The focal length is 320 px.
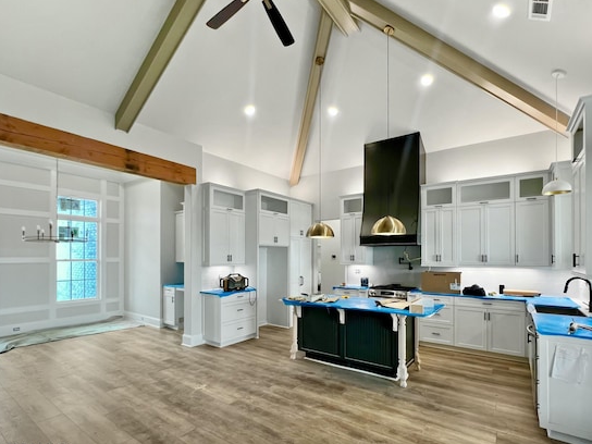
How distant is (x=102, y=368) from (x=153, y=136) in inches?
137

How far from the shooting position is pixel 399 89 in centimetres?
519

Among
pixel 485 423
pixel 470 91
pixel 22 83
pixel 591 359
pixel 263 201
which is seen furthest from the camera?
pixel 263 201

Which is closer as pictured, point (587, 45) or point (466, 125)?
point (587, 45)

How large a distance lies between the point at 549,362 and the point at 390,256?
3786 mm

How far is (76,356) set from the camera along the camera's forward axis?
5162 millimetres

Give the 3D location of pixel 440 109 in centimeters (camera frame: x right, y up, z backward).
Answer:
(243, 189, -526)

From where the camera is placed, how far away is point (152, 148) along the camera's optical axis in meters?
5.17

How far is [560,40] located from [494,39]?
2.06 ft

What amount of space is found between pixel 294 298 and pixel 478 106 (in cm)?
415

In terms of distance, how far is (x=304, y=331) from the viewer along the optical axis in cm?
476

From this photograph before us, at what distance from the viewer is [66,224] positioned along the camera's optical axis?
746 cm

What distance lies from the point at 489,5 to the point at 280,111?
3.64 metres

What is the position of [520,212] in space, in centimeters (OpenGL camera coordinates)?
(345, 14, -480)

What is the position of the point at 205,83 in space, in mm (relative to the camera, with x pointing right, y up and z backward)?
(-1361, 2098, -4843)

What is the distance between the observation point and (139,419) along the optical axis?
3.21 meters

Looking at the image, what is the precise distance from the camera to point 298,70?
5.30 metres

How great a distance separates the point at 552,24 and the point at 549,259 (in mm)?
3180

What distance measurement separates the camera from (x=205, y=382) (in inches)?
160

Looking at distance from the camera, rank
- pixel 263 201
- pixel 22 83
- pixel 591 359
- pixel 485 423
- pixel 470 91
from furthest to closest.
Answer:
pixel 263 201 → pixel 470 91 → pixel 22 83 → pixel 485 423 → pixel 591 359

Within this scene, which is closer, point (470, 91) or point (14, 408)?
point (14, 408)

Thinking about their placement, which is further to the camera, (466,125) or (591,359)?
(466,125)

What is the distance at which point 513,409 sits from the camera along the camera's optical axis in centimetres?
323
